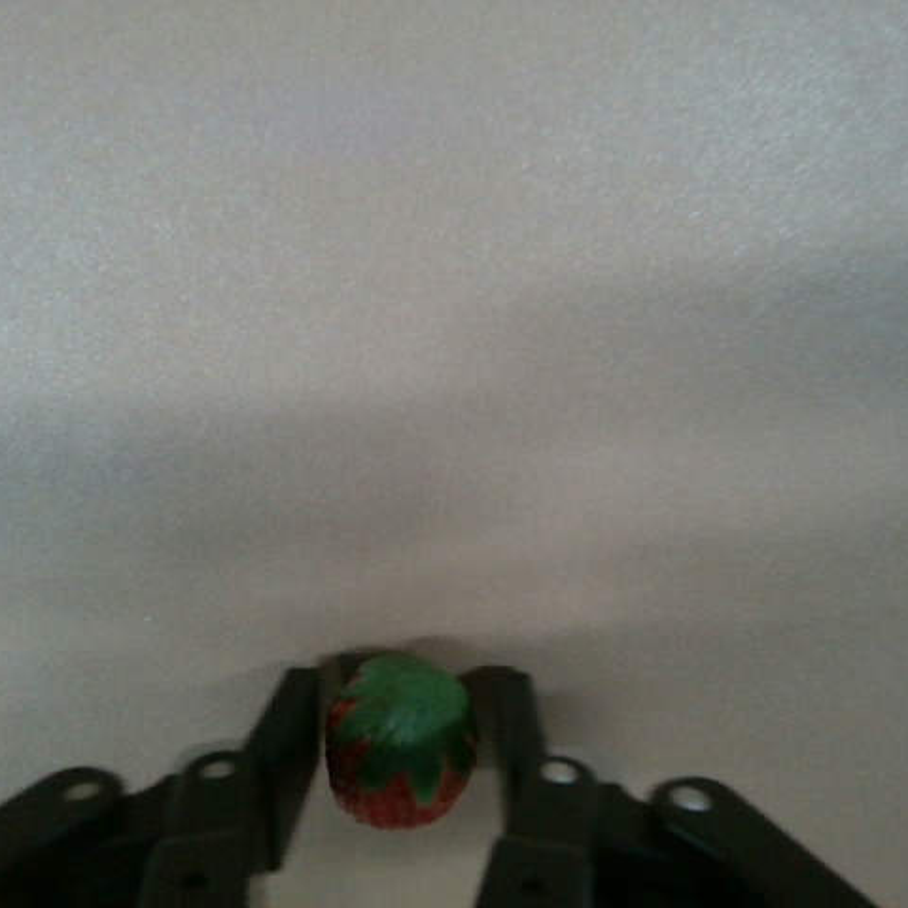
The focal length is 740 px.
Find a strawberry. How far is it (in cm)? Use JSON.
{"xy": [401, 723], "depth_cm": 13.3}
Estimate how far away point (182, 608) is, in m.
0.15
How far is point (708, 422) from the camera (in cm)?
14.3
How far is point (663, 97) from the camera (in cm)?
13.1
